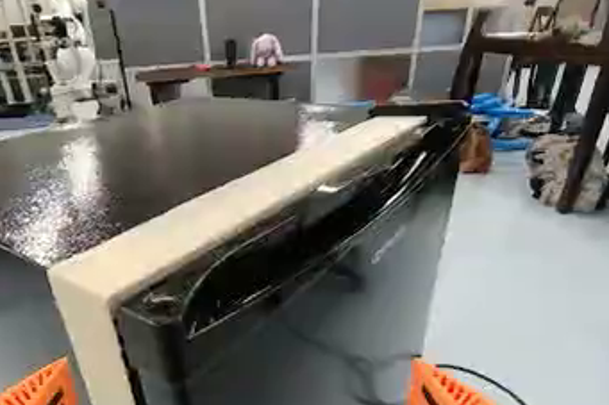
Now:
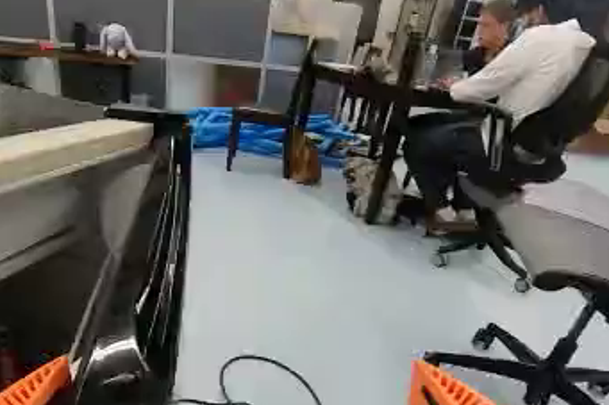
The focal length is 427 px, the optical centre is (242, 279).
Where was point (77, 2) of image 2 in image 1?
[227, 20]
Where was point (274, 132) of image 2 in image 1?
hidden
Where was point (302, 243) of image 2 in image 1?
[483, 239]
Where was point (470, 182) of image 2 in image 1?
out of view
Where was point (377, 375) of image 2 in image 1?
out of view
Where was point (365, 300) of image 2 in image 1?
[576, 303]
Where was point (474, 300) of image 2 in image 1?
out of view
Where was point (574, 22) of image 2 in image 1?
out of view
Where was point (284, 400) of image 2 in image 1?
out of view
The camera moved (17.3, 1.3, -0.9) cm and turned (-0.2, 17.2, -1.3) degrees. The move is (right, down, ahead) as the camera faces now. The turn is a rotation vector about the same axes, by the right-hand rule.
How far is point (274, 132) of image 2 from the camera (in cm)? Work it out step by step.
In image 1: hidden, so can't triangulate
Depth ≈ 353.9 cm
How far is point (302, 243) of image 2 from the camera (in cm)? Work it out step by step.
In image 1: (483, 239)
Lens distortion: small
Without the rotation = (483, 239) rotated by (0.2, -17.2, 1.3) degrees = (335, 245)
Disparity in x = 335 - 302 = 33 px
Pixels from centre = 335 - 242 = 93 px
Depth = (focal length * move right - pixels from centre * move ahead) / disparity = (427 * 17.3 - 93 * (-0.9)) / 33 = (7387.1 - (-83.7)) / 33 = 7470.8 / 33 = 226.4 cm
